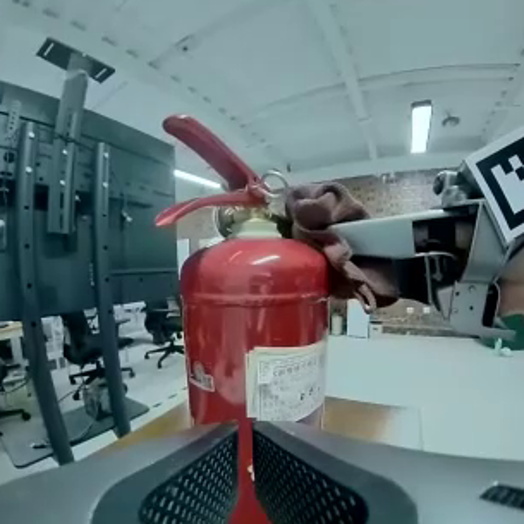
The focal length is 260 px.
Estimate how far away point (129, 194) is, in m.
0.793
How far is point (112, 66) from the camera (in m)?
1.544
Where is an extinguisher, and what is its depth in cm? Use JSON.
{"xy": [253, 354], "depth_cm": 16.8}
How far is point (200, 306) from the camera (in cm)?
18.1
